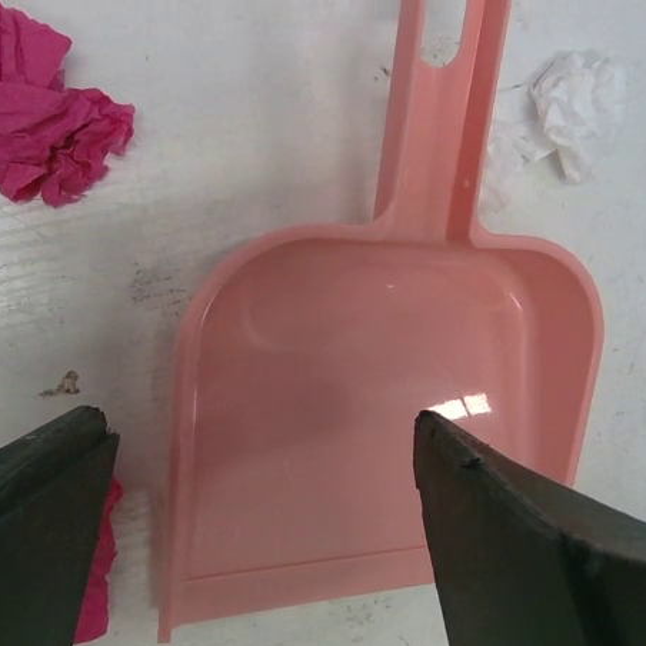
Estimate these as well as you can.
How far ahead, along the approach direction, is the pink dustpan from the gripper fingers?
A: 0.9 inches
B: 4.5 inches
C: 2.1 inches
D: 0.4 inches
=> C
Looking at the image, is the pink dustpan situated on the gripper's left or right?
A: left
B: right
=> B
